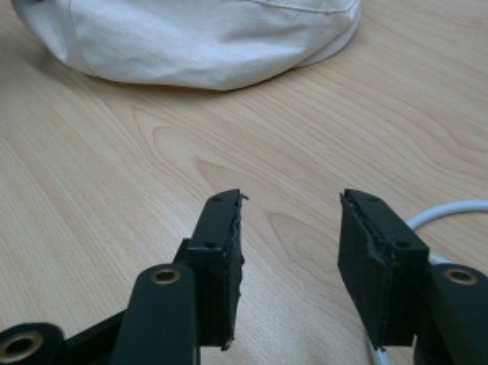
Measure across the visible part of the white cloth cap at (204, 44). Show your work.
Real size ≈ 21.5 cm
Endpoints: (46, 44), (345, 44)
Apparent size = 345 - 46 = 299 px
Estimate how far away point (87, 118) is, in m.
0.234
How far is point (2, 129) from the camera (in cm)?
22.8
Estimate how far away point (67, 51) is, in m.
0.237
